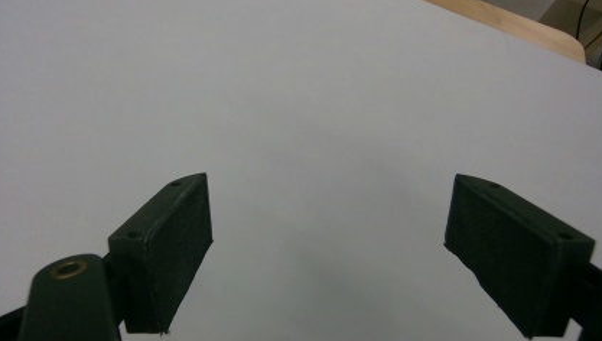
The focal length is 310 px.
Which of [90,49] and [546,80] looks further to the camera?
[546,80]

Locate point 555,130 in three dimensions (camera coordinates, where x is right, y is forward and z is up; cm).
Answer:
(17.9, 22.0, 2.8)

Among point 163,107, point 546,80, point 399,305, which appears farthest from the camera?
point 546,80

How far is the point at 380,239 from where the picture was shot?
15.6 cm

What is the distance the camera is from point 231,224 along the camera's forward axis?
0.15 m

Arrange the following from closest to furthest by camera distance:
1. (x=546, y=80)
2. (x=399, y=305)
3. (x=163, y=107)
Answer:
(x=399, y=305), (x=163, y=107), (x=546, y=80)

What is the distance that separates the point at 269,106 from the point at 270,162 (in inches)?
1.66

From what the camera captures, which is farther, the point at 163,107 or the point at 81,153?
the point at 163,107

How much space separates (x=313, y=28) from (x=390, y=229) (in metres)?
0.17

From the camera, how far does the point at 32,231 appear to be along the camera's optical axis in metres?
0.14

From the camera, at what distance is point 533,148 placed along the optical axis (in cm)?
20.7

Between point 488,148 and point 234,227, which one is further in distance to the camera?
point 488,148

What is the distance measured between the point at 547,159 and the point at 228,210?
204mm

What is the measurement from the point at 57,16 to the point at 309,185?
0.686 ft

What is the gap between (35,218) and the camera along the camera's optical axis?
0.14 meters

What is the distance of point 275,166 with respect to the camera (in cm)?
17.0

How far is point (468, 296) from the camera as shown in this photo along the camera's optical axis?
14.6 cm

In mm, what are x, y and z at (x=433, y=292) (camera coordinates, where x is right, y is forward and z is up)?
(61, 144, -56)

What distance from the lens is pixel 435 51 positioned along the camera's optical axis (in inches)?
9.92

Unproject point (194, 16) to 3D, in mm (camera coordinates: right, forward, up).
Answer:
(-80, 233, 115)

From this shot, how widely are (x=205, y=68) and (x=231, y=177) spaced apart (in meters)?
0.09

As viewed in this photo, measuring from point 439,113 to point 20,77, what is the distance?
0.846 ft

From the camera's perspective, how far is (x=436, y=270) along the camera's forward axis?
150mm
